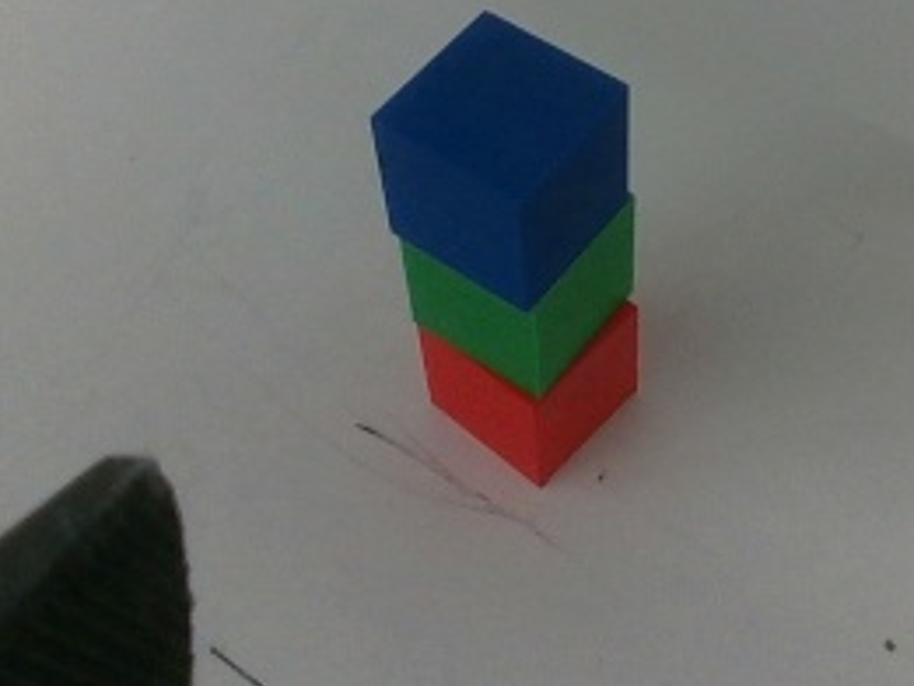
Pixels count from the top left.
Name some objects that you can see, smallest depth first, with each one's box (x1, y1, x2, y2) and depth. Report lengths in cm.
1. blue cube: [371, 14, 627, 308], 41.2 cm
2. green cube: [403, 196, 634, 399], 45.5 cm
3. red cube: [420, 304, 637, 486], 48.9 cm

